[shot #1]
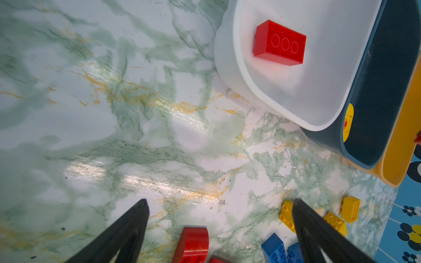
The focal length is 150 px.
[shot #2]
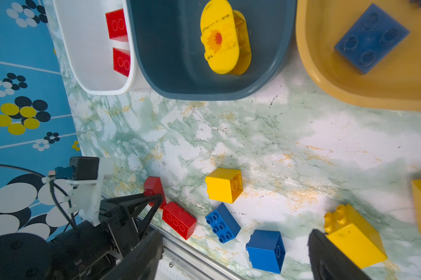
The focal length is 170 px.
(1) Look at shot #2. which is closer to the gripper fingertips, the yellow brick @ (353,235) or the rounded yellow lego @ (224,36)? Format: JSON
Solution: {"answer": "yellow brick"}
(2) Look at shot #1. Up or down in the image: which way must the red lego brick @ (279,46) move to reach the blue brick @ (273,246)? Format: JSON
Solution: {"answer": "down"}
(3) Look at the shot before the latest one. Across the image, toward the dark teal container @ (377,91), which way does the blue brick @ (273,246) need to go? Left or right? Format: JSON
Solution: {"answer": "right"}
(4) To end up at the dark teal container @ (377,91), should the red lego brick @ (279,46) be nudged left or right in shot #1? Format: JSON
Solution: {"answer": "right"}
